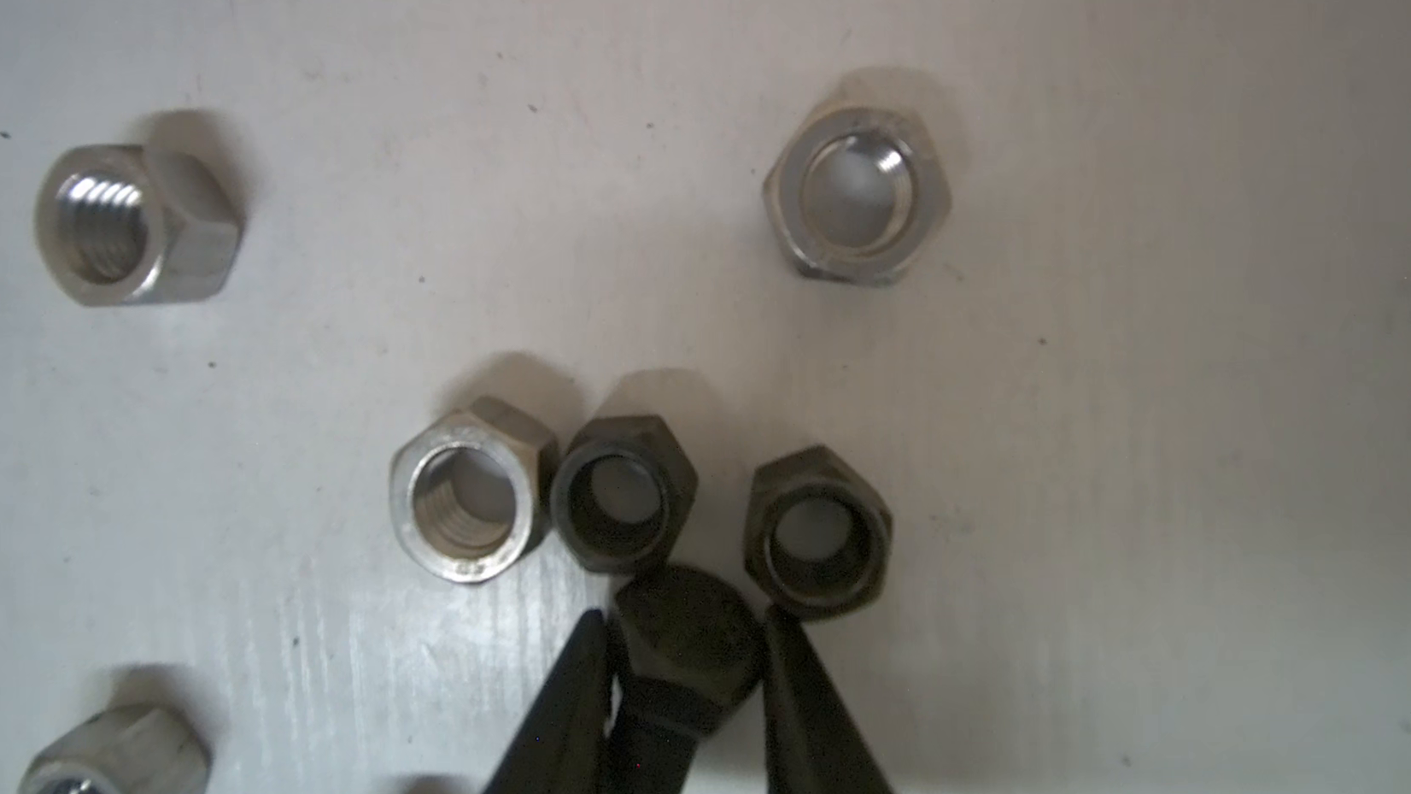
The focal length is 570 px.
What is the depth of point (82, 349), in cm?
10.6
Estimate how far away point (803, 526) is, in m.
0.095
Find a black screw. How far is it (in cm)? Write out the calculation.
Location: (687, 664)
Opposite edges: (622, 695), (749, 696)
Size in pixels = √((749 − 622)² + (696 − 695)²) = 127 px
True size ≈ 1.8 cm
Depth = focal length × true size / size in pixels = 570 × 1.8 / 127 = 8.1 cm
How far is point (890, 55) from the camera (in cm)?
9.5
